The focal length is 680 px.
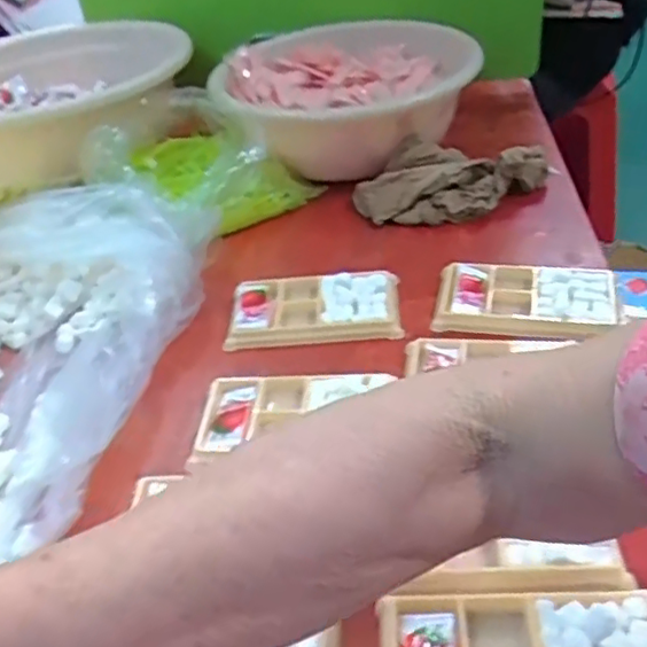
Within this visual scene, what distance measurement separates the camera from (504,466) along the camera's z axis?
236 millimetres

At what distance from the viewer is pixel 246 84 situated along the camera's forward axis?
77.0cm

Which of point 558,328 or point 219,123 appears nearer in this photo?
point 558,328

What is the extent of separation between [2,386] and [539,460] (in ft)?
1.426

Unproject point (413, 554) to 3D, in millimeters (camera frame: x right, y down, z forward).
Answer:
(32, 82, 243)

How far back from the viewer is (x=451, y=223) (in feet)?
2.055

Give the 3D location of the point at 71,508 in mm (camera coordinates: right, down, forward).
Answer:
(-153, 113, 416)

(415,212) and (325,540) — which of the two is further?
(415,212)

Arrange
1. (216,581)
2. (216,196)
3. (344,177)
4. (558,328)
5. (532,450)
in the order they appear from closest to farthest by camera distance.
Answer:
1. (216,581)
2. (532,450)
3. (558,328)
4. (216,196)
5. (344,177)

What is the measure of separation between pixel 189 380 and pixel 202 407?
0.111ft

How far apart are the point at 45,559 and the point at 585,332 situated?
0.407 metres

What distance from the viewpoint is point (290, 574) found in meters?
0.218

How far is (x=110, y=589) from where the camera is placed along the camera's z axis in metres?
0.192

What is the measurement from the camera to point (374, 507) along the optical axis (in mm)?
226

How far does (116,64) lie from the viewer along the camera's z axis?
2.906 ft

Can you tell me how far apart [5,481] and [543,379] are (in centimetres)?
34.3

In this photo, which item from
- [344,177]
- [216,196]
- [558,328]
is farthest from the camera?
[344,177]

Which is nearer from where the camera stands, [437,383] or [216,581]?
[216,581]

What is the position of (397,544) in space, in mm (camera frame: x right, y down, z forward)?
(26, 77, 238)

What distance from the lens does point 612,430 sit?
212 millimetres

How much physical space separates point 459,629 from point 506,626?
2.6 cm

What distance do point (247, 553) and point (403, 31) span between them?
707 millimetres

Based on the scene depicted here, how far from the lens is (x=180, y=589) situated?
200 mm
